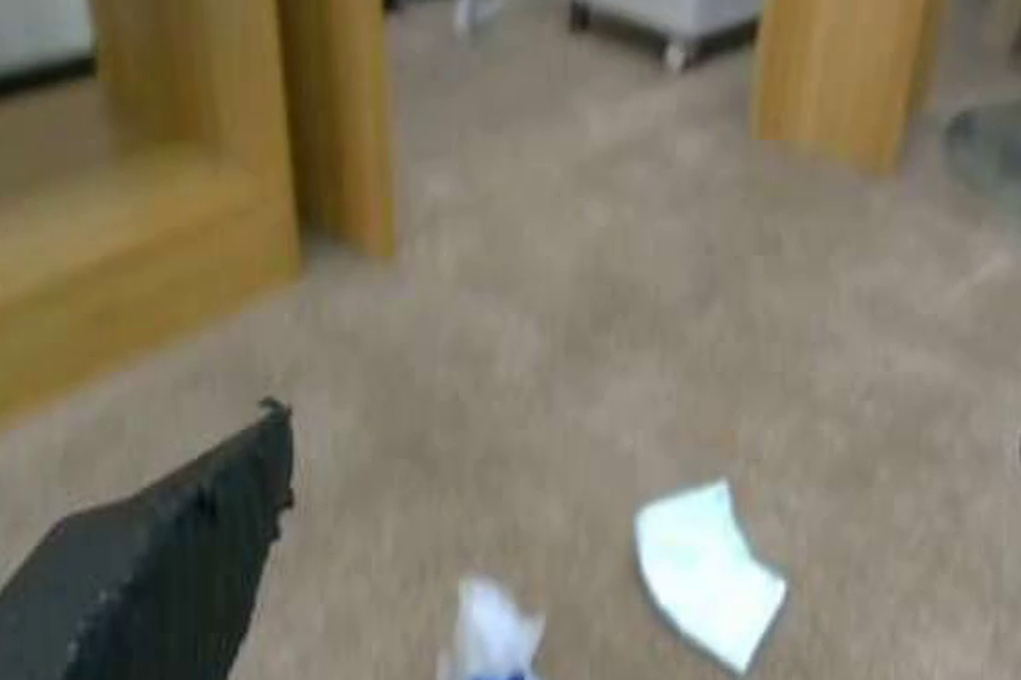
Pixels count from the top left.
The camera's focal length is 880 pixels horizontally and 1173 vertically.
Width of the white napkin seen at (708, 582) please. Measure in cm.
8.9
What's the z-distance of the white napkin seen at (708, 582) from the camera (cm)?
69.0
